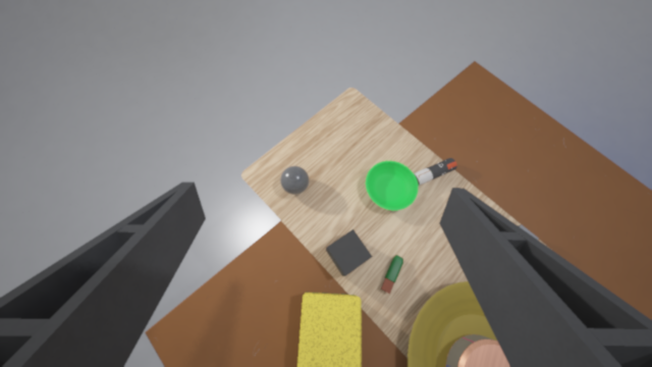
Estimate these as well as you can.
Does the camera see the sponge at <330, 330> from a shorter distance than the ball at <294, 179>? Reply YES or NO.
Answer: YES
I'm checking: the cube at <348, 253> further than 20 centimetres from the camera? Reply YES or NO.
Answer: YES
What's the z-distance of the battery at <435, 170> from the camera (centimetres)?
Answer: 38.1 centimetres
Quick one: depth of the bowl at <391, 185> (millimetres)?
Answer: 388 millimetres
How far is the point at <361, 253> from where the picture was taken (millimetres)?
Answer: 314 millimetres
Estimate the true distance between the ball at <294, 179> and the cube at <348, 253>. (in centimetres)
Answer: 12.2 centimetres
